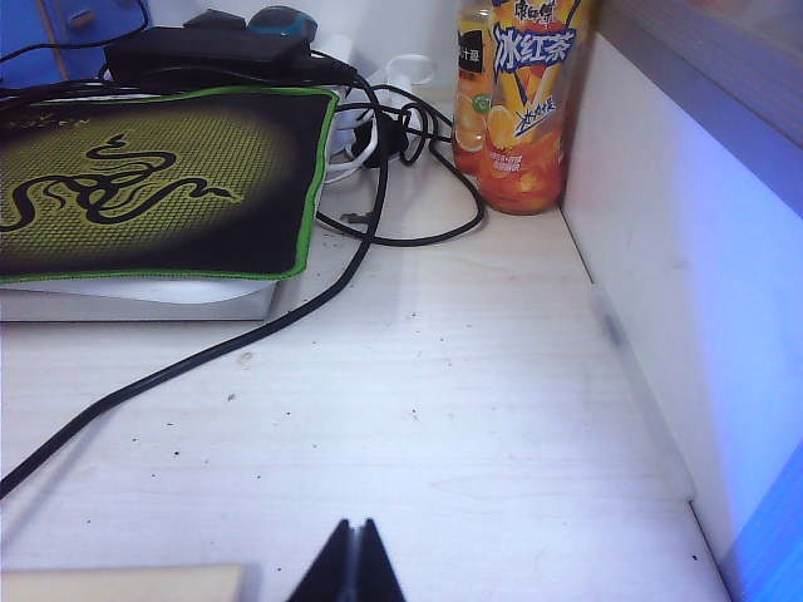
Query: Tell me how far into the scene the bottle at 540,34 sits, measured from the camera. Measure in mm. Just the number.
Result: 358
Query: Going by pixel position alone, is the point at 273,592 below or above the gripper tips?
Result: below
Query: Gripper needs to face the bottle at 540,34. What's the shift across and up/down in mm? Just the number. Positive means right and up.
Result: (84, 36)
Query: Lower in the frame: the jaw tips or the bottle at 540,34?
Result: the jaw tips
